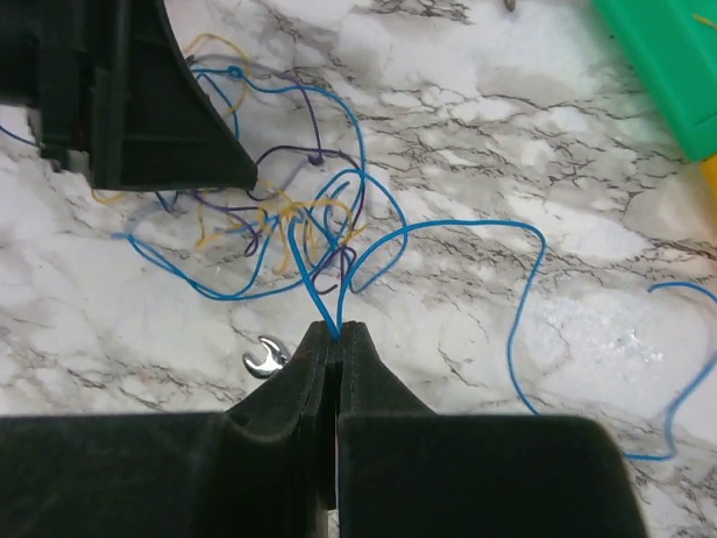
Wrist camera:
Which one is deeper in the image, point column 676, row 483 or point column 68, row 400?
point column 68, row 400
Does the camera see point column 6, row 92 from a shorter distance than point column 504, row 20?
yep
For this image, determine the depth of point column 2, row 430. Report lengths in centimeters. Digits only.
3.3
From where this photo was taken, how far away is point column 157, row 214 in centimeters? Digits only.
29.6
Would point column 587, row 154 be more than 50 cm from the camera in this shot?
nope
Work out how far point column 2, row 430 is from point column 676, row 483. Report lengths in centimeters. Digits only.
28.8
